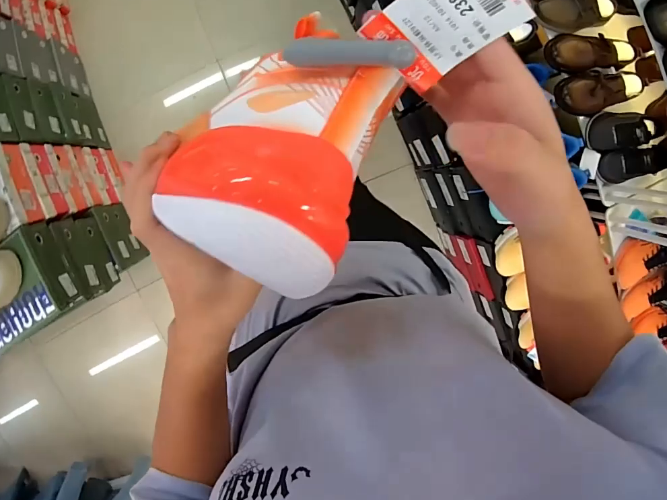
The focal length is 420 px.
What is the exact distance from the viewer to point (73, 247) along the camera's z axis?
855 mm

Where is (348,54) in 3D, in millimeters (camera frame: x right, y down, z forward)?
(5, -88, 171)

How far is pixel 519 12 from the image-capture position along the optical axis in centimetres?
15.6

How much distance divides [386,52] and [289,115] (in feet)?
0.168

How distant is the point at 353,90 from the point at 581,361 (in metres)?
0.261

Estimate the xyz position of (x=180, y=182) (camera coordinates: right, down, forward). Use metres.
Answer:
(-0.068, -0.031, 0.174)

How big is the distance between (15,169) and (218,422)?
801 millimetres

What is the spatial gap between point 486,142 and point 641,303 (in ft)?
3.758

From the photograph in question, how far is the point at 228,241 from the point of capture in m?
0.168

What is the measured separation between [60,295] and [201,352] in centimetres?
66.0

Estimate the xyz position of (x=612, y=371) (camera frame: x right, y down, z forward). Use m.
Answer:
(0.217, 0.091, 0.260)

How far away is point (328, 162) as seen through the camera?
6.92 inches

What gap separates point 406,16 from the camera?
172mm

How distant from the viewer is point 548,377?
30.0cm

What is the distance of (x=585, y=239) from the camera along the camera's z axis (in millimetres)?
220

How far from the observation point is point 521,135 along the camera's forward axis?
164 millimetres

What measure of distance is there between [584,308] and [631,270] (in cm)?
94.0

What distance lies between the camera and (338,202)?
182 millimetres
